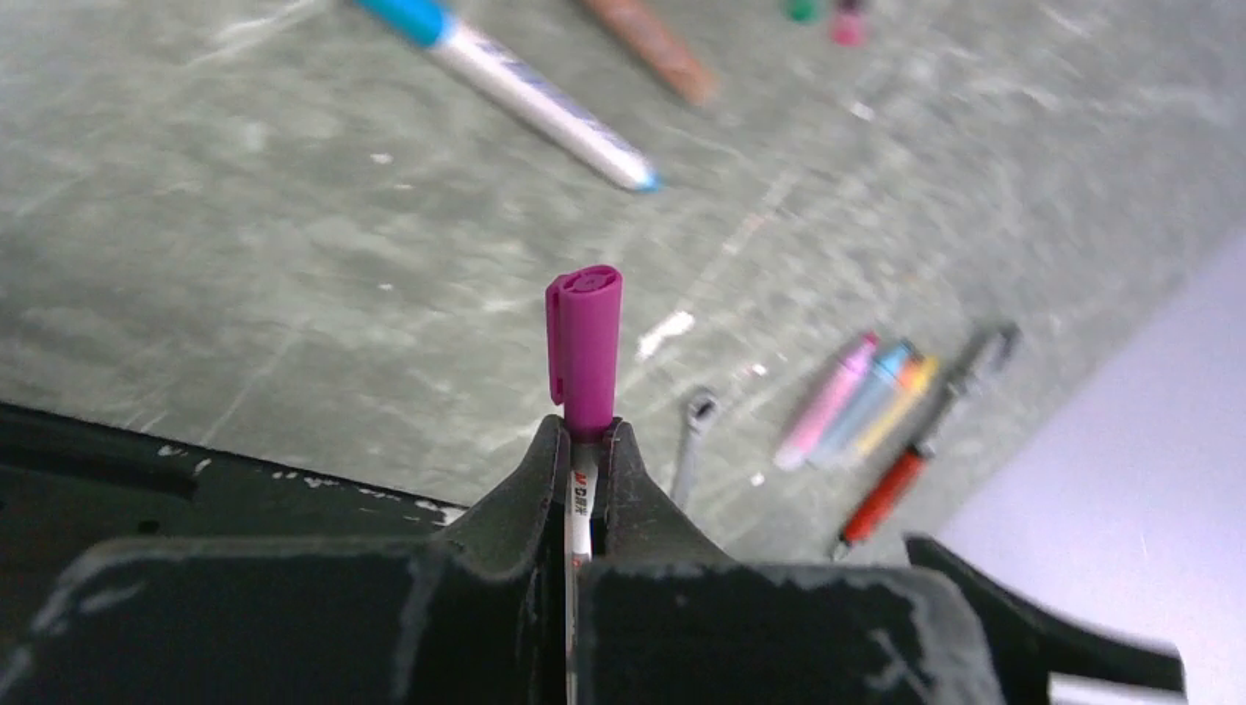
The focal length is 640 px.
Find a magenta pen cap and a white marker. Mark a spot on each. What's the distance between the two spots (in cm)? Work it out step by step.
Magenta pen cap: at (585, 293), depth ~ 11.9 cm
White marker: at (460, 47), depth ~ 17.6 cm
Offset in the image plane ~ 8.4 cm
Depth offset = 17.6 - 11.9 = 5.7 cm
Total distance = sqrt(offset in the image plane**2 + depth offset**2) = sqrt(8.4**2 + 5.7**2) = 10.2 cm
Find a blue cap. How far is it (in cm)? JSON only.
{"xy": [422, 28], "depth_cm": 16.7}
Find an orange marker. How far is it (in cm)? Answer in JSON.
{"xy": [667, 65], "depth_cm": 22.1}
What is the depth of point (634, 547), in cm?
7.6
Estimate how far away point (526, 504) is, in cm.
9.2
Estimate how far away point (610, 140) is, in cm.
21.8
